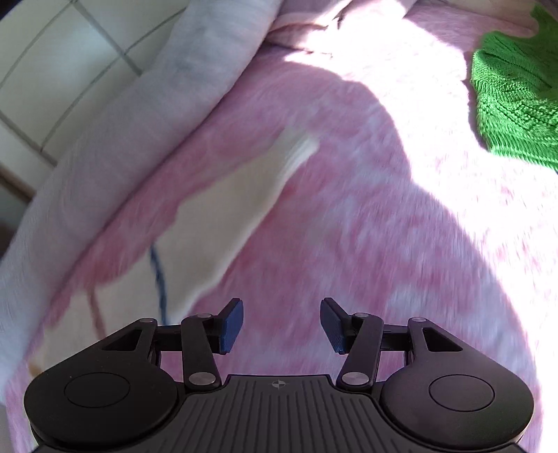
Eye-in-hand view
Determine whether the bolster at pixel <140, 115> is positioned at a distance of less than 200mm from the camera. No.
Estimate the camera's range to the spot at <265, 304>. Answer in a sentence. In camera coordinates, the spot at <265, 304> has a depth of 209mm.
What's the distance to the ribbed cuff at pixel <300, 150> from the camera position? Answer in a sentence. The camera depth at the ribbed cuff at pixel <300, 150> is 265mm.
